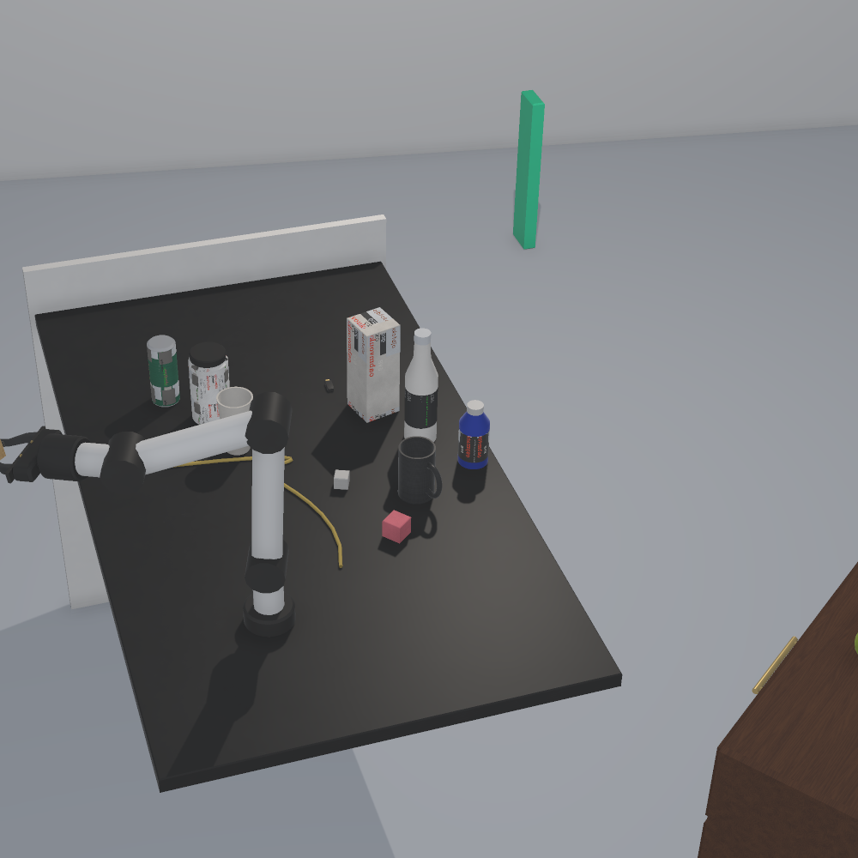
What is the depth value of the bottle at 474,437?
Close to 3.05 m.
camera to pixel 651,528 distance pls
The depth is 4.23 m.
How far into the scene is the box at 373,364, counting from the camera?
3.13 m or so.
